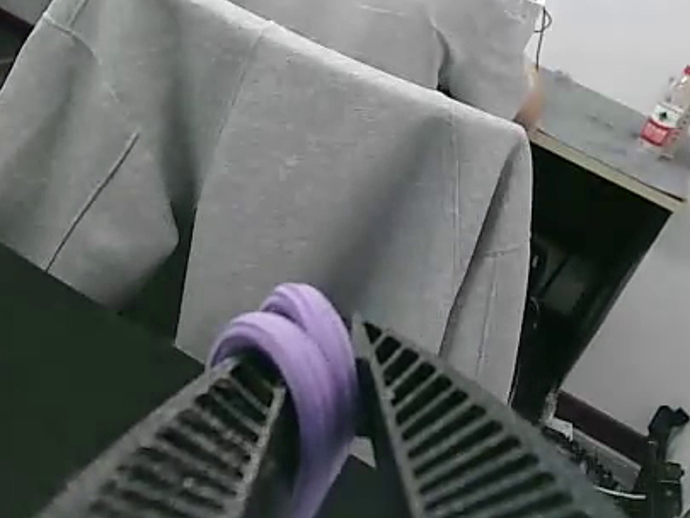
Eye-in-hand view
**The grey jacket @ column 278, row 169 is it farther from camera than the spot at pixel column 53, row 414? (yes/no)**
yes

